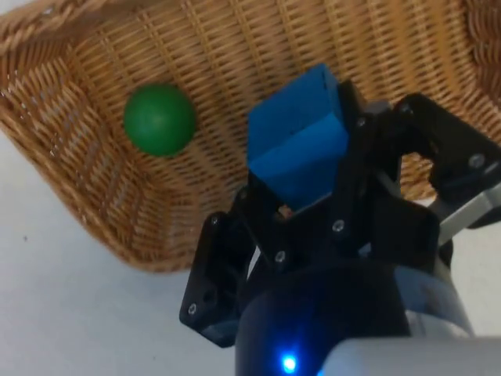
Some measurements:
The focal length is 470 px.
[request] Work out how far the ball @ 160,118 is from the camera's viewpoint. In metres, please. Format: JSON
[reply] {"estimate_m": 0.277}
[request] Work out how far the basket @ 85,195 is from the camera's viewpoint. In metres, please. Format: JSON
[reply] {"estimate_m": 0.304}
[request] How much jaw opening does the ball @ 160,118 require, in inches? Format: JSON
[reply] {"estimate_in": 1.7}
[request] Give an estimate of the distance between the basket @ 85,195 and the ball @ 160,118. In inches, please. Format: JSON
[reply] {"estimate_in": 2.9}
